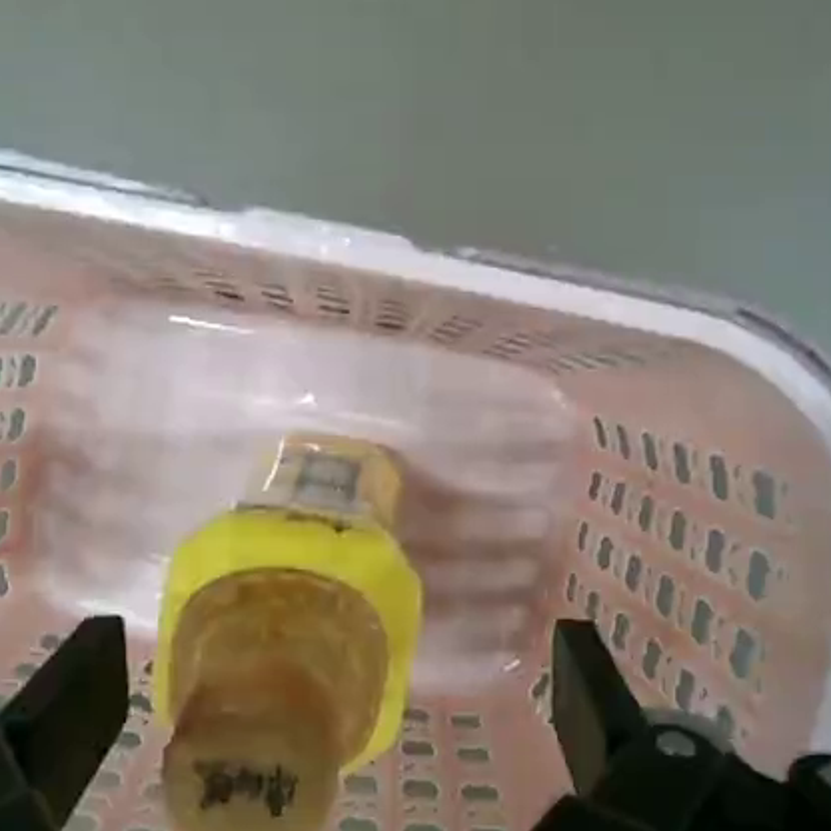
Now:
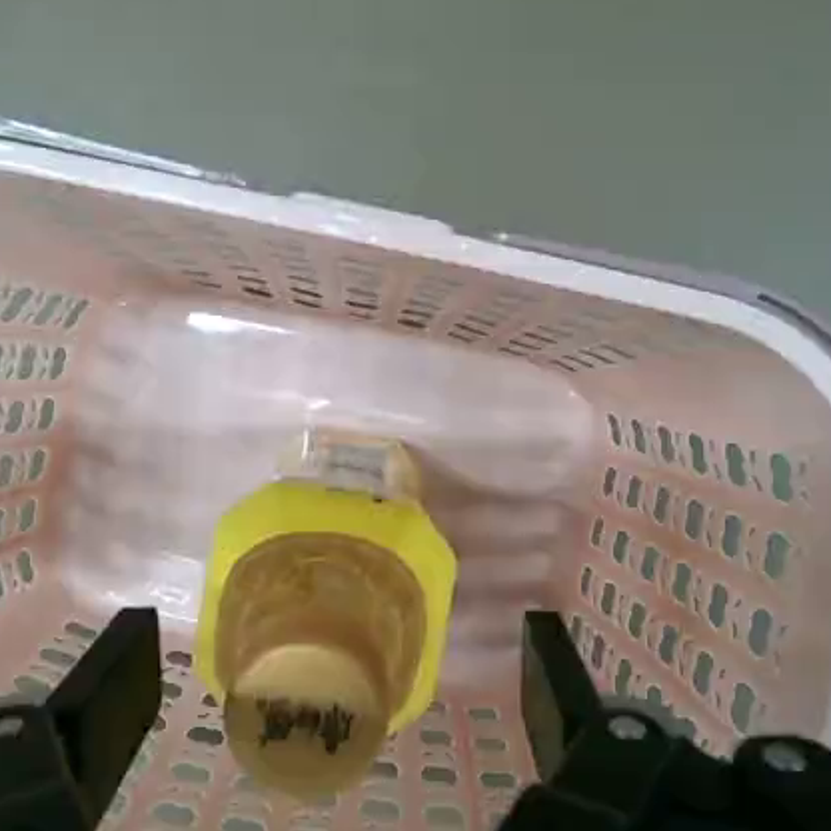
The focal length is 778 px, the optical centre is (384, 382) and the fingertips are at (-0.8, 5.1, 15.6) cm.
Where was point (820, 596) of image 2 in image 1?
[802, 622]
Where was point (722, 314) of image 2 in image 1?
[702, 332]
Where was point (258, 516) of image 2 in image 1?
[213, 549]
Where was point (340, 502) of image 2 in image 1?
[298, 534]
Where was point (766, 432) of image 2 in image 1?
[749, 448]
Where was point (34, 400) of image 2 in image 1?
[3, 411]
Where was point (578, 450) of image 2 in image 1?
[563, 452]
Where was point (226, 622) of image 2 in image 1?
[178, 662]
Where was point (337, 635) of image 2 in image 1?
[284, 688]
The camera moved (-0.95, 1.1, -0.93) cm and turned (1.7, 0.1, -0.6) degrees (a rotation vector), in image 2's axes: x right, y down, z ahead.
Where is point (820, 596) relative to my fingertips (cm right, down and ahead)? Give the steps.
In image 1: (802, 622)
Lens distortion: small
Without the rotation = (802, 622) rotated by (-1.7, -0.1, 0.6) degrees = (802, 652)
Disparity in y = 652 − 596 = 56 px
Pixels from centre = 652 − 382 = 270 px
Depth = (focal length × move down − pixels from centre × move ahead) ÷ disparity = (778 × 1.1 − 270 × (-0.93)) ÷ 56 = (855.8 − (-251.1)) ÷ 56 = 1106.9 ÷ 56 = 19.8 cm
Right of the camera = (x − centre x) × depth ÷ focal length = (820 − 384) × 19.8 ÷ 778 = 11.1 cm
Down from the camera = (y − centre y) × depth ÷ focal length = (596 − 382) × 19.8 ÷ 778 = 5.4 cm
From the fingertips = (right, down, depth) − fingertips = (11.1, 5.4, 19.8) − (-0.8, 5.1, 15.6) = (11.9, 0.3, 4.2) cm
Between the fingers? no
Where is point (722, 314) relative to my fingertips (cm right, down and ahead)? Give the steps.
In image 1: (702, 332)
Lens distortion: small
Without the rotation = (702, 332) rotated by (-1.7, -0.1, 0.6) degrees = (700, 358)
Disparity in y = 358 − 314 = 44 px
Pixels from centre = 358 − 382 = -24 px
Depth = (focal length × move down − pixels from centre × move ahead) ÷ disparity = (778 × 1.1 − (-24) × (-0.93)) ÷ 44 = (855.8 − 22.32) ÷ 44 = 833.48 ÷ 44 = 18.9 cm
Right of the camera = (x − centre x) × depth ÷ focal length = (722 − 384) × 18.9 ÷ 778 = 8.2 cm
Down from the camera = (y − centre y) × depth ÷ focal length = (314 − 382) × 18.9 ÷ 778 = -1.7 cm
From the fingertips = (right, down, depth) − fingertips = (8.2, -1.7, 18.9) − (-0.8, 5.1, 15.6) = (9.0, -6.8, 3.3) cm
Between the fingers? no
